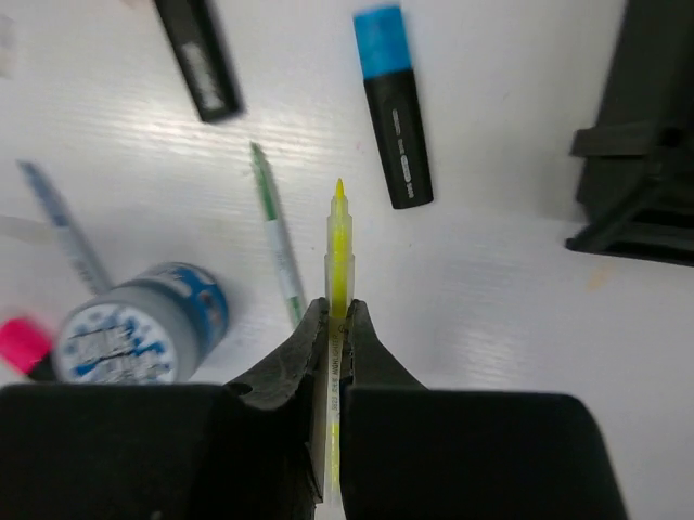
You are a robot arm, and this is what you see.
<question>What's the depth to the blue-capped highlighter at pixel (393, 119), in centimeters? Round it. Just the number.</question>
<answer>23</answer>
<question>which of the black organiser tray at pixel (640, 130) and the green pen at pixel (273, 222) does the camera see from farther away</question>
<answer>green pen</answer>
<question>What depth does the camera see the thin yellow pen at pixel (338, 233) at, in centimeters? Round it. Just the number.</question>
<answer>13</answer>
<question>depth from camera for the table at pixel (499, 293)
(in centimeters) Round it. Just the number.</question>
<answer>26</answer>
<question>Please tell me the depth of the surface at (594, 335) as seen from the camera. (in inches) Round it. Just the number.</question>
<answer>10</answer>
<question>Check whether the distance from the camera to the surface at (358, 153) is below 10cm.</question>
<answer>nope</answer>
